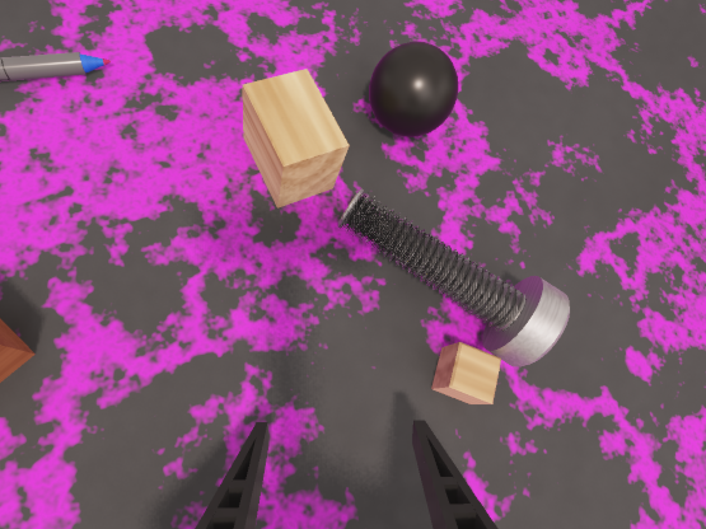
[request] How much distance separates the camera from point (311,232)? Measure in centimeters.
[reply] Point (311,232) sits about 19.4 centimeters away.
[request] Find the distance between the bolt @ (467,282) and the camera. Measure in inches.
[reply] About 6.9 inches from the camera.
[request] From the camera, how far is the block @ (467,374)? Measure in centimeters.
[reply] It's about 16.9 centimeters away.
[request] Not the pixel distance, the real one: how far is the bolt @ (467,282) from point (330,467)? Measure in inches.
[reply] About 3.6 inches, straight-line.
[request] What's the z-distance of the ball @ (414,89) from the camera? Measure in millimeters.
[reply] Looks like 187 millimeters.
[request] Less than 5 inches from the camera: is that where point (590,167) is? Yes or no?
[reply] no
